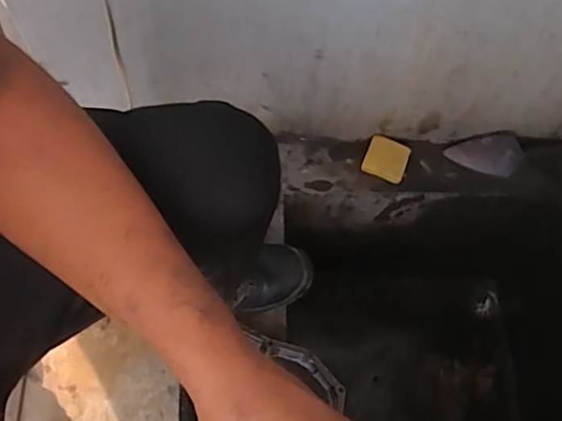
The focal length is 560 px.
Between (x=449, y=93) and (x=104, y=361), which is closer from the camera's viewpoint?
(x=449, y=93)

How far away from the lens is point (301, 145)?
105.9 cm

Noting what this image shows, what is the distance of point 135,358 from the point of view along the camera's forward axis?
1.35 meters

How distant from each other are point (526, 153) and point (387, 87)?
32.0 centimetres

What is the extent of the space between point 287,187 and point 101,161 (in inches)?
27.05

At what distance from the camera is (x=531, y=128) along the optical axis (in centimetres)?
103.0

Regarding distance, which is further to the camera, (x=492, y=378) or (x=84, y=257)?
(x=492, y=378)

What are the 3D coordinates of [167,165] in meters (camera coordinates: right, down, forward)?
(-0.086, -0.034, 0.434)

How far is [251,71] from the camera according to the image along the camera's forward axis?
34.57 inches

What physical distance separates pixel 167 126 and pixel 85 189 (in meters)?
0.12

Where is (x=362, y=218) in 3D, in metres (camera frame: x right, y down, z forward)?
(0.162, 0.015, 1.115)

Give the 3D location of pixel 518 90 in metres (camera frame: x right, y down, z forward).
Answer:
(0.387, -0.196, 0.900)

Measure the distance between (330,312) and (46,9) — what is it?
1.00m

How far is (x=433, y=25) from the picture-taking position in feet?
2.55

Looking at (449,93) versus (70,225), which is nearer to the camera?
(70,225)

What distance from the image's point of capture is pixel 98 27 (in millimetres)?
752

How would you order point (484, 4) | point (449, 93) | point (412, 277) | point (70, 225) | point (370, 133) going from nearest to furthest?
1. point (70, 225)
2. point (484, 4)
3. point (449, 93)
4. point (370, 133)
5. point (412, 277)

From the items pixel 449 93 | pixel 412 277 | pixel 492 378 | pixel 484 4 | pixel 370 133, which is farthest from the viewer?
pixel 412 277

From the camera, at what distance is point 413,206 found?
42.26 inches

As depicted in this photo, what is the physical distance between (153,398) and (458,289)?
2.649ft

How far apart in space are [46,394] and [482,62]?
3.878ft

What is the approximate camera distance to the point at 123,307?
0.33 meters

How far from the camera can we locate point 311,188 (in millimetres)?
1025
